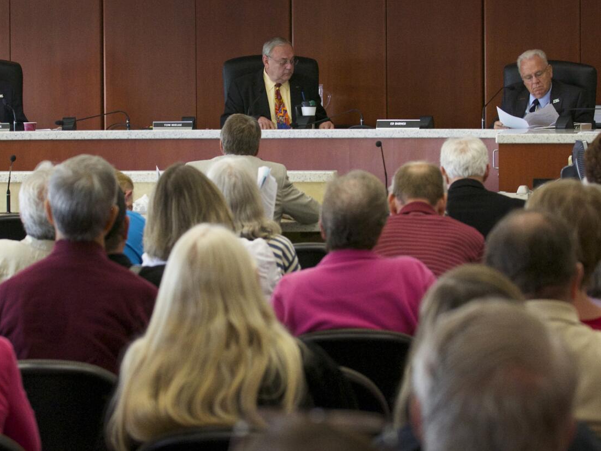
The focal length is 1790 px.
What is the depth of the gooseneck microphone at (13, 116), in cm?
1387.9
